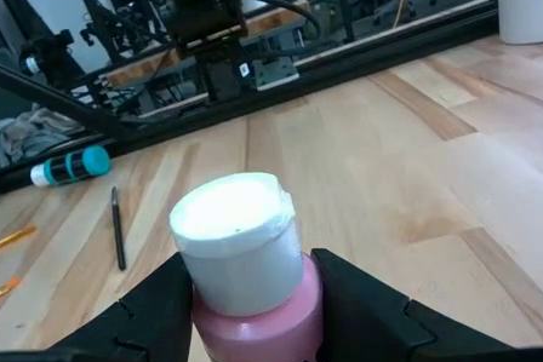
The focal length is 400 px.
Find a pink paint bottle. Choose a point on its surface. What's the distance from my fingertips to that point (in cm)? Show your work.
Where the fingertips would meet: at (260, 273), depth ≈ 10.9 cm
Pink paint bottle: at (252, 270), depth ≈ 7.7 cm
Ahead = object depth - fingertip depth = 7.7 - 10.9 = -3.2 cm
Right of the fingertips ≈ -0.5 cm
Down from the fingertips ≈ -0.6 cm
Straight-line distance = √(ahead² + right² + down²) = √((-3.2)² + (-0.5)² + (-0.6)²) = 3.3 cm
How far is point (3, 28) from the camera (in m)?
3.12
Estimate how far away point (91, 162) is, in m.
0.46
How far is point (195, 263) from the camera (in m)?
0.08
